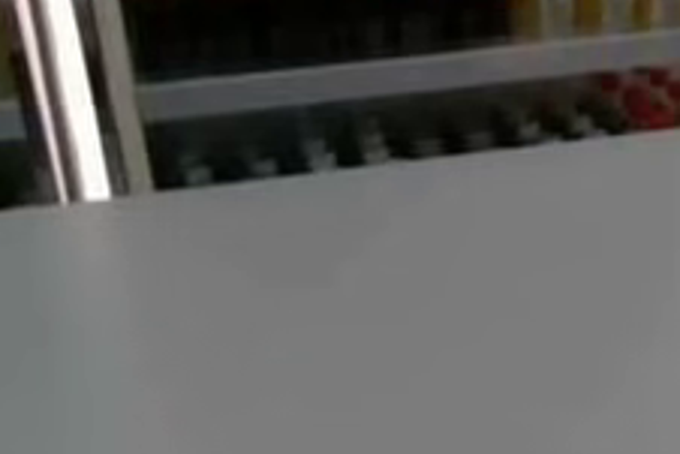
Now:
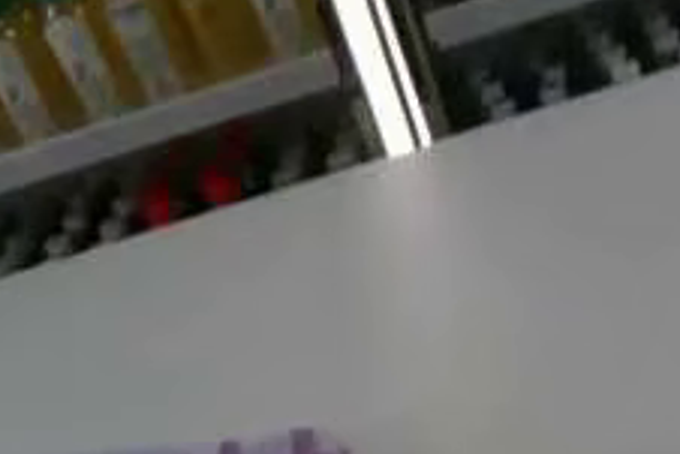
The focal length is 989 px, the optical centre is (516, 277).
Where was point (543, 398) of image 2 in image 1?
out of view
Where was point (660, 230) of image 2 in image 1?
[250, 319]
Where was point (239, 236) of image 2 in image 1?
out of view
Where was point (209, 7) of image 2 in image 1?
out of view
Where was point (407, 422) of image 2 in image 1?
out of view
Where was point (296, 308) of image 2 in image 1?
out of view
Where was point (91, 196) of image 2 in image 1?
out of view
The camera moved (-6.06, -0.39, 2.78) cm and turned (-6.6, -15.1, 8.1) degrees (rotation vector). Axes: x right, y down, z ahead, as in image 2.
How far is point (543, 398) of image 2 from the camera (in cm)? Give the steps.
In image 1: out of view, so can't triangulate
Depth ≈ 34.3 cm
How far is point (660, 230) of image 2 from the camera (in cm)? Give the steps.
In image 1: (250, 319)
Lens distortion: small
Without the rotation = (250, 319) rotated by (6.6, 15.1, -8.1) degrees = (516, 223)
Disparity in x = 516 − 660 = -144 px
Pixels from centre = 516 − 516 = 0 px
Depth = (focal length × move right − pixels from centre × move ahead) / disparity = (989 × (-6.06) − 0 × 2.78) / (-144) = (-5993.34 − 0) / (-144) = -5993.34 / (-144) = 41.6 cm
